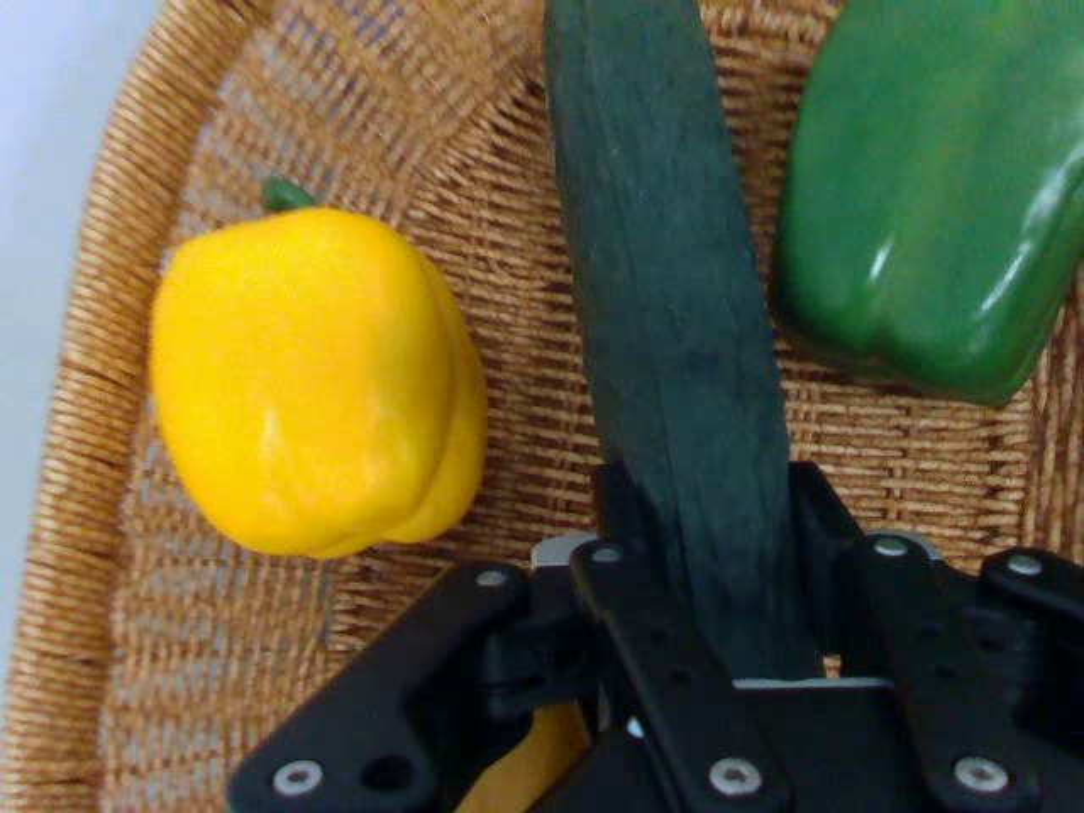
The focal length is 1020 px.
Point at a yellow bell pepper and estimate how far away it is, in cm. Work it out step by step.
Pixel: (314, 381)
Edge pixels: (286, 212), (349, 554)
Apparent size = √((349 − 286)² + (554 − 212)²) = 348 px
Real size ≈ 8.2 cm
Distance from the camera = focal length × real size / apparent size = 1020 × 8.2 / 348 = 24.0 cm
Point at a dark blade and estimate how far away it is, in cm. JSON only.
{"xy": [669, 322], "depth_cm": 17.6}
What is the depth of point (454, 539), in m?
0.277
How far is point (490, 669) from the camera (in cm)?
13.7
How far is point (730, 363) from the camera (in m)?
0.174
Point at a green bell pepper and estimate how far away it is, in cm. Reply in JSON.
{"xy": [940, 188], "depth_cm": 19.3}
